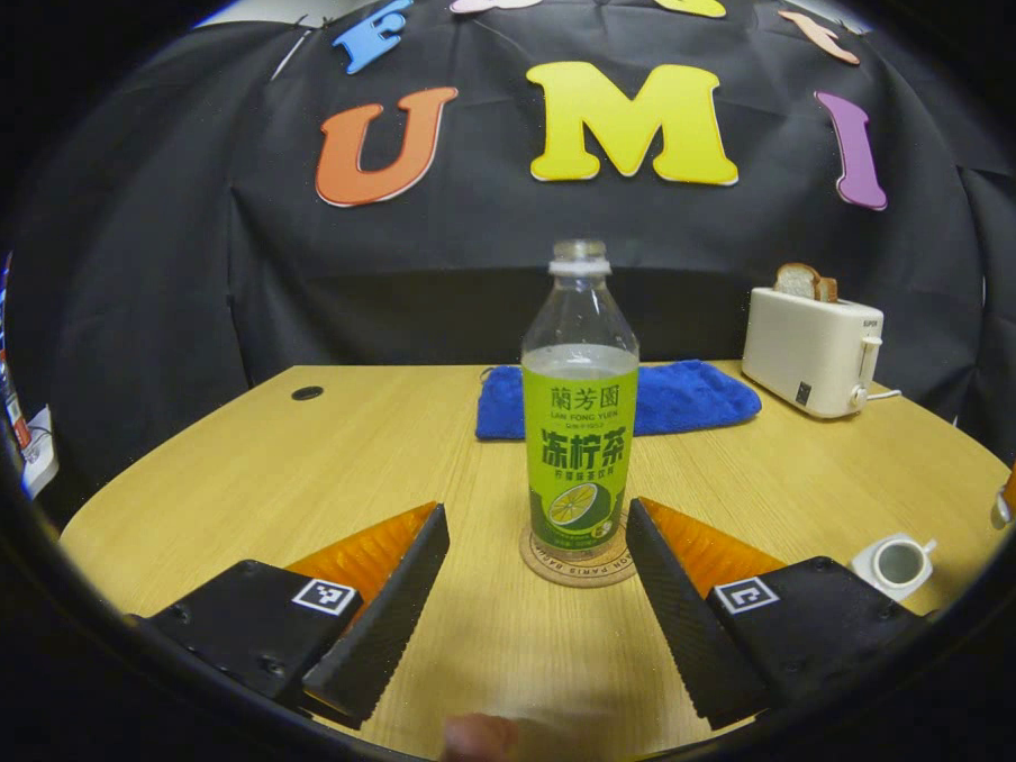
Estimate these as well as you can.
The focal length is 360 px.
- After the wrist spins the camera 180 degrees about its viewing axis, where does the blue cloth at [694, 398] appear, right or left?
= left
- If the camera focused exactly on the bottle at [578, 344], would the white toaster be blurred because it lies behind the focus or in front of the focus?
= behind the focus
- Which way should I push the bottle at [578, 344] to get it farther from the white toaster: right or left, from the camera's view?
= left
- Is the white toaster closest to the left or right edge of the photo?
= right
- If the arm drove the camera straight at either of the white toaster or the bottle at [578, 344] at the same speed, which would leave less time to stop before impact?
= the bottle
